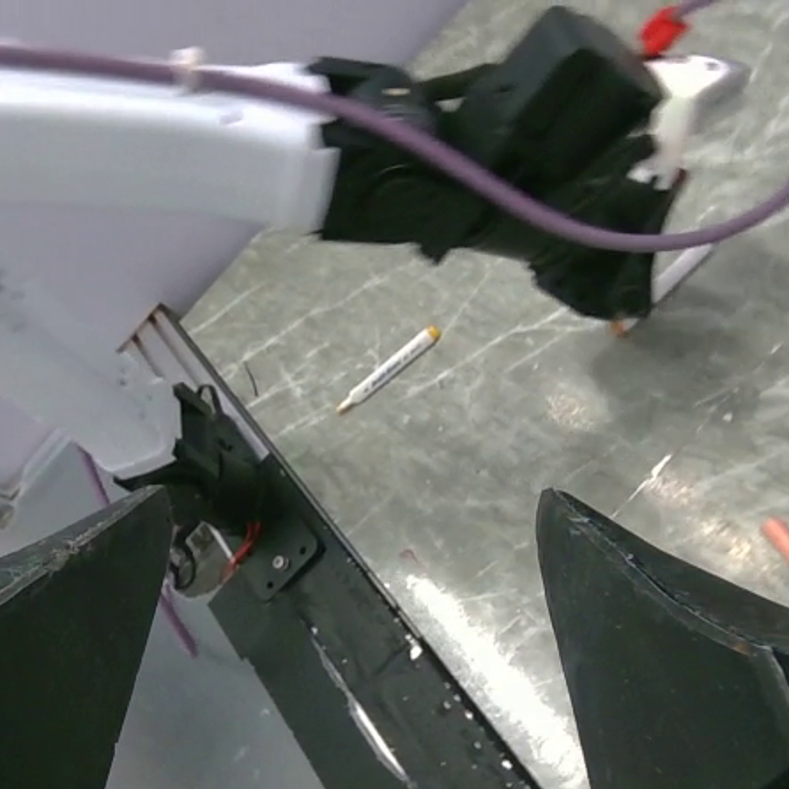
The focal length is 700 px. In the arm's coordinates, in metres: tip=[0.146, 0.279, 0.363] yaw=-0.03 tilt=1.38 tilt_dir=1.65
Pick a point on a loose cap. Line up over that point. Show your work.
Loose cap: pixel (786, 543)
Where the gripper would land: (658, 680)
Offset right in the picture: about 0.086 m
Offset up in the picture: about 0.072 m
Picture right, in the arm's axes = (cos(yaw), sin(yaw)) = (cos(-0.03), sin(-0.03)) = (1.000, -0.030)
Picture up, in the arm's axes = (-sin(yaw), cos(yaw)) = (0.030, 1.000)
Move = offset right * picture right + offset up * picture up = 0.086 * (1.000, -0.030) + 0.072 * (0.030, 1.000) = (0.088, 0.069) m
New position = tip + move = (0.146, 0.279) + (0.088, 0.069) = (0.234, 0.348) m
Distance to move = sqrt(0.088^2 + 0.069^2) = 0.112 m
Already lined up (within 0.02 m)? 0.112 >= 0.02, so no
